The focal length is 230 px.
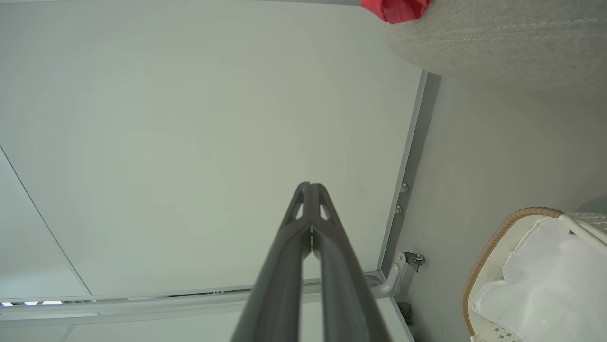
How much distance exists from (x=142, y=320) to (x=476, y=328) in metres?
1.098

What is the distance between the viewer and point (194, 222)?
831mm

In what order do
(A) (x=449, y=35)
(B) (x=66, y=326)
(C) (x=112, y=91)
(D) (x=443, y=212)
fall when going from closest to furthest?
(A) (x=449, y=35), (C) (x=112, y=91), (D) (x=443, y=212), (B) (x=66, y=326)

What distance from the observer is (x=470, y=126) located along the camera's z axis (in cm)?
60.9

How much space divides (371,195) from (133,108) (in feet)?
2.601

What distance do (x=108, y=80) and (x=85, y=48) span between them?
8.4 cm

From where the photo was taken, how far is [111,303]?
0.909 metres

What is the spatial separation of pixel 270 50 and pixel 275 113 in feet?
0.531

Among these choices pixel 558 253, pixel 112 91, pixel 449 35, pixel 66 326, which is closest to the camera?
pixel 449 35

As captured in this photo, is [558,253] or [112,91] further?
[112,91]

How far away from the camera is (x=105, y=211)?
77.4cm

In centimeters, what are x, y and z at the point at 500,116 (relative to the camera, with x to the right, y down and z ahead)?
(45.5, -16.6, 52.2)

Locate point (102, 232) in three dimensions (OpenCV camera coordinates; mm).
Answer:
(-731, 160, 817)

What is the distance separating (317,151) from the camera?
0.749 m

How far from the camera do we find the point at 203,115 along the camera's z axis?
0.657 meters

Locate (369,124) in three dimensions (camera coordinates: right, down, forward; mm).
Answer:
(204, -198, 718)

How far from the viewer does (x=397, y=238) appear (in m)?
1.010

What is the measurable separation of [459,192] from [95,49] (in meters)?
1.030

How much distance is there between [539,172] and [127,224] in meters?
1.170

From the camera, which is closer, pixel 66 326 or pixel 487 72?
pixel 487 72

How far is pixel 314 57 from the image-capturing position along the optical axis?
2.013ft

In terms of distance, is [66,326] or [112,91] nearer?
[112,91]

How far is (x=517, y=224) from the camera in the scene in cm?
34.4
